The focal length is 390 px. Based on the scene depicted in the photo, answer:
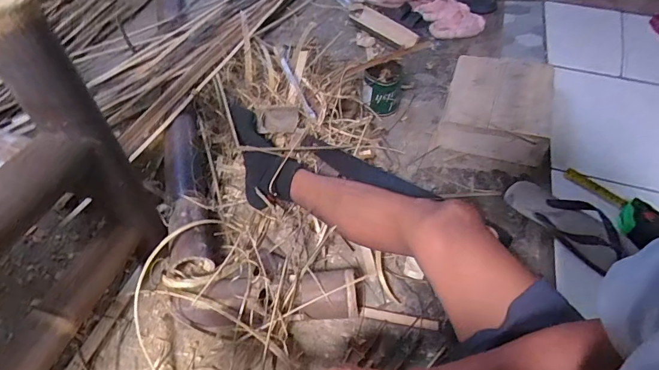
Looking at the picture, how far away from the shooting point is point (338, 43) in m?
1.18

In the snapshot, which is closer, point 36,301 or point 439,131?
point 36,301

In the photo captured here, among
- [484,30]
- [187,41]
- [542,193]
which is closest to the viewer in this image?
[542,193]

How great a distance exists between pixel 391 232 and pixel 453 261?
0.410ft

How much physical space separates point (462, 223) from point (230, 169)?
1.713 ft

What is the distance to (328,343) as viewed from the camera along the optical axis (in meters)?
0.67

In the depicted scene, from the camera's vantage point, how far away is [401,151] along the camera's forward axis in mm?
927

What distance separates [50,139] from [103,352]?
1.216ft

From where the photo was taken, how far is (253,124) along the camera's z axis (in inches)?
34.43

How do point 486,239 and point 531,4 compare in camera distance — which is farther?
point 531,4

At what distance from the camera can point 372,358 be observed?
64.9 cm

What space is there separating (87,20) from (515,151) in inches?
51.61

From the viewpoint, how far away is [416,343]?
66.3 cm

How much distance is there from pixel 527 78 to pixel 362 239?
58.5 centimetres

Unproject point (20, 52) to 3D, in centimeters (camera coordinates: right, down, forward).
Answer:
(-31.7, -13.6, 40.2)

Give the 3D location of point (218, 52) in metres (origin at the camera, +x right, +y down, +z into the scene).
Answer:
(-0.302, -0.359, 1.066)

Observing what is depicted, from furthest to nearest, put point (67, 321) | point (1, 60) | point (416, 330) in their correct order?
point (416, 330) → point (67, 321) → point (1, 60)

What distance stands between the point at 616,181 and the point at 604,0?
61.9 cm

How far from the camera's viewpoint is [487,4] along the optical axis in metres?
1.26

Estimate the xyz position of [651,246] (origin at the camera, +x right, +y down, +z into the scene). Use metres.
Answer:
(0.275, 0.053, 0.336)

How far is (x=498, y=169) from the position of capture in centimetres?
89.1

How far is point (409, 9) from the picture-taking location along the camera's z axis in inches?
47.78

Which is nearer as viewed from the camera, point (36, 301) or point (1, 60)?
point (1, 60)
